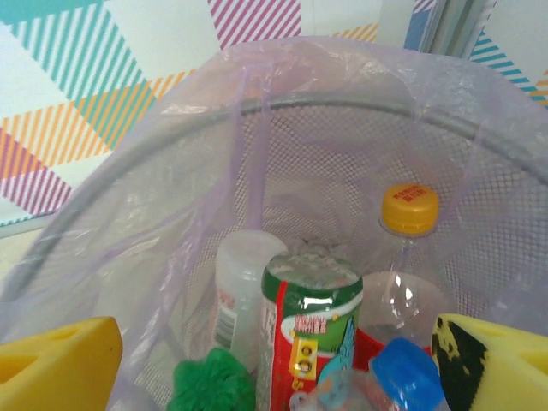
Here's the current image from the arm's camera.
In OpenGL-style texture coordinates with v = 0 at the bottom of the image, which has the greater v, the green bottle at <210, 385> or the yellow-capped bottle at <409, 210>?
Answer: the yellow-capped bottle
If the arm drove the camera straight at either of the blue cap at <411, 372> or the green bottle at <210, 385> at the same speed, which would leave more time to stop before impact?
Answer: the green bottle
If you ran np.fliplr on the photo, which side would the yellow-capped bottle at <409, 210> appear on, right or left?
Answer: left
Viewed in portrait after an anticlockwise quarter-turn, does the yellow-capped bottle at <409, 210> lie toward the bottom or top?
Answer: top
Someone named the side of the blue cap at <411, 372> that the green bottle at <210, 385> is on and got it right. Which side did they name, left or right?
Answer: left
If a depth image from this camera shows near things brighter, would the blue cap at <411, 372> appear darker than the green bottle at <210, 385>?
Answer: no
